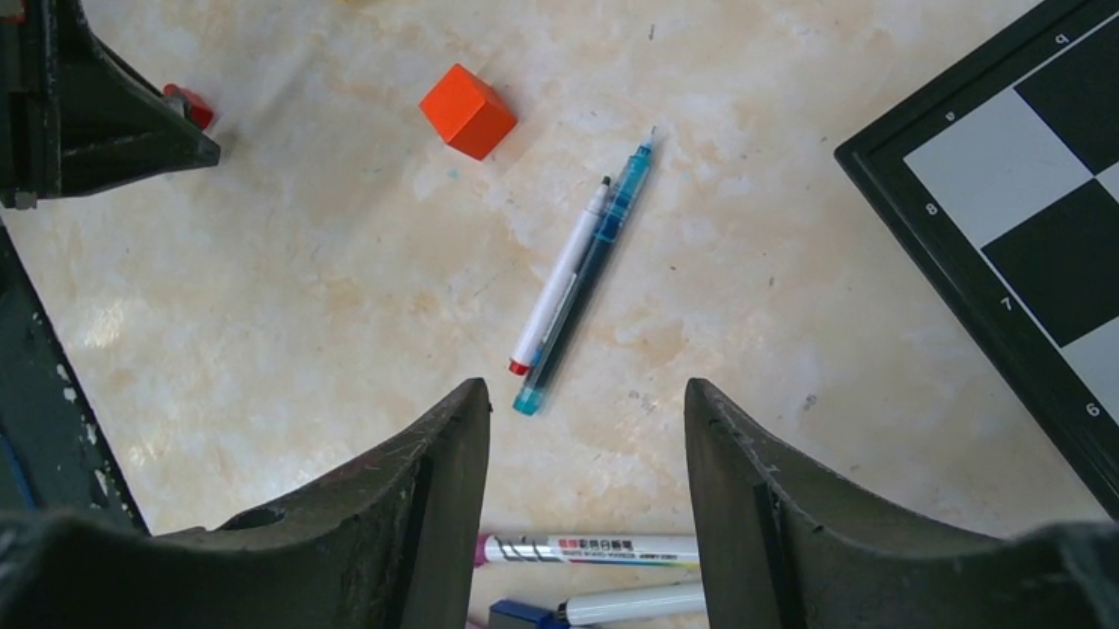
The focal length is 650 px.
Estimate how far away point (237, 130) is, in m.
0.351
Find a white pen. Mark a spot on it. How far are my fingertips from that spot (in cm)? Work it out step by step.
Where the fingertips would meet: pixel (587, 395), depth ≈ 14.9 cm
White pen: pixel (575, 246), depth ≈ 26.0 cm
Forward = object depth − fingertip depth = 26.0 − 14.9 = 11.1 cm
Right of the fingertips ≈ -0.8 cm
Down from the fingertips ≈ -4.4 cm
Total distance = √(forward² + right² + down²) = √(11.1² + (-0.8)² + (-4.4)²) = 12.0 cm
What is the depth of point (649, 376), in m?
0.249
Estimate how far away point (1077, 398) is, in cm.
18.0
